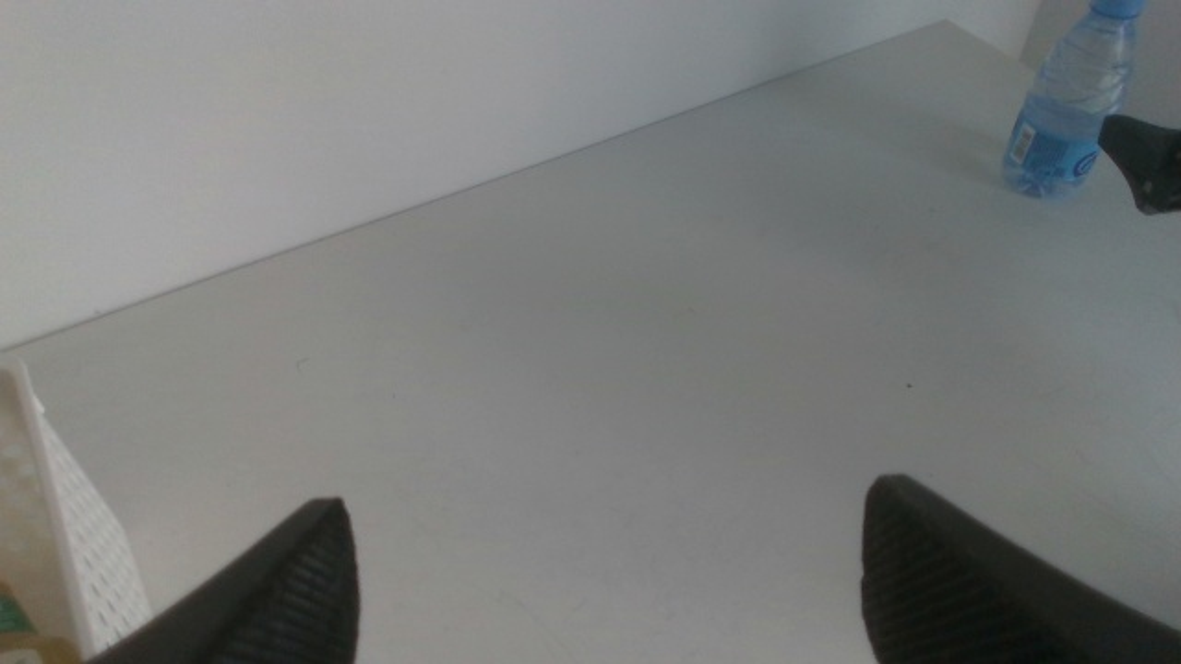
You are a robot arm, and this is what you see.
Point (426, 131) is 65 millimetres above the table.
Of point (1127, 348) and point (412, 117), point (412, 117) is higher.
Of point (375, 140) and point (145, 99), point (145, 99) is higher.
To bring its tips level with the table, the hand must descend 331 millimetres.
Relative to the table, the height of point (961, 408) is 0 millimetres.
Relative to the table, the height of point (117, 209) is 78 millimetres.
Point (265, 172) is 72 millimetres above the table.
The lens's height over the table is 440 millimetres.
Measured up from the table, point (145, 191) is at 86 millimetres.
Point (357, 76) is 126 millimetres above the table.
